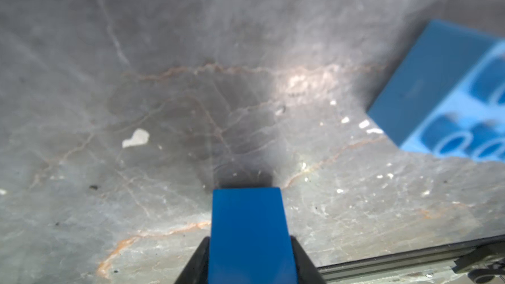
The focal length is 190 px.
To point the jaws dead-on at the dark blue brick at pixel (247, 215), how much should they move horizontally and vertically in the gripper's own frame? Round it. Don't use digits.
Left by zero centimetres, up by two centimetres
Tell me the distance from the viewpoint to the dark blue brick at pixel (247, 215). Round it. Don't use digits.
Eight centimetres
